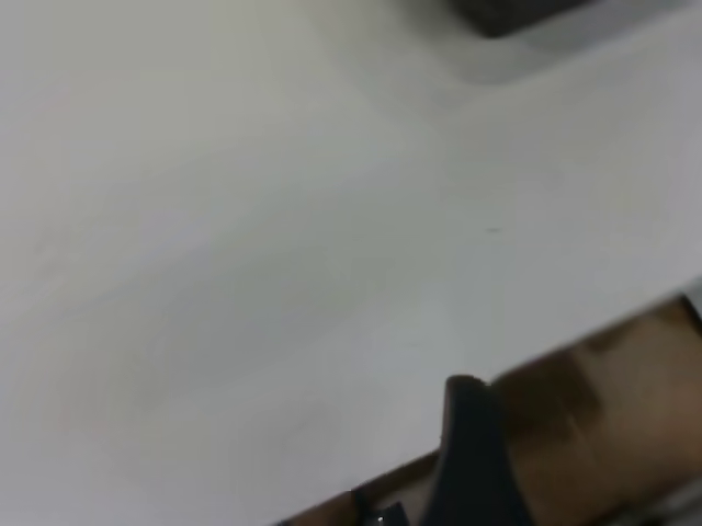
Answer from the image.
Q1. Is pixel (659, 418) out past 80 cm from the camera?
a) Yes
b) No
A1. a

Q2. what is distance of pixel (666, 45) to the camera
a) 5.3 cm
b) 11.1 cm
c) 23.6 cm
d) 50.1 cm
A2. d

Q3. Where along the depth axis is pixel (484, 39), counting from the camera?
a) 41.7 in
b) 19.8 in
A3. b

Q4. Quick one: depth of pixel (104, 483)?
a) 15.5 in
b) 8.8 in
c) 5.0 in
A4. a

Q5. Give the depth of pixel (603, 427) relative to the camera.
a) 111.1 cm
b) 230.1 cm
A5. a

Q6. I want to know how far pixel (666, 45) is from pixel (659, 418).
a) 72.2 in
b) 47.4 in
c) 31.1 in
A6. c

